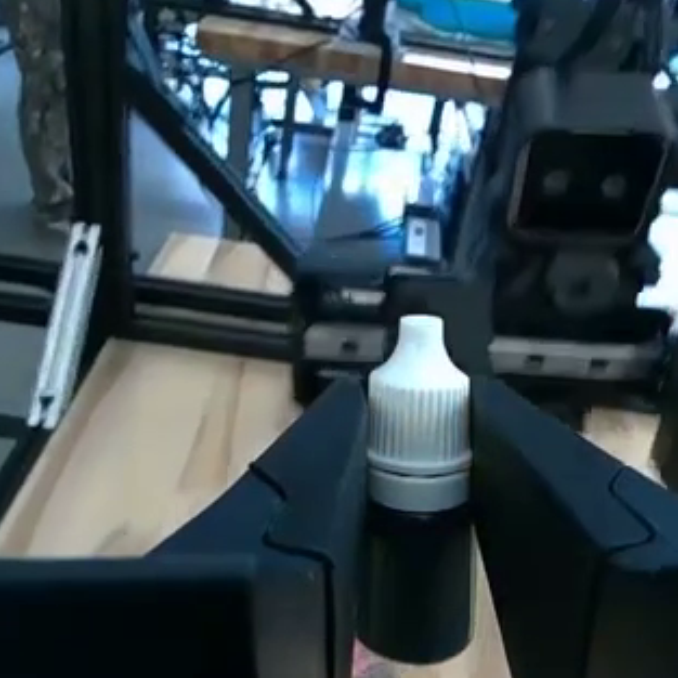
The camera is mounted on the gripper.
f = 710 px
sensor-to-white cap near (416, 386) distance: 4 inches
line length the white cap near (416, 386) to the small bottle near (416, 564): 1 inch
the small bottle near (416, 564) camera depth: 4 inches
the white cap near (416, 386) maximum length: 1 inch
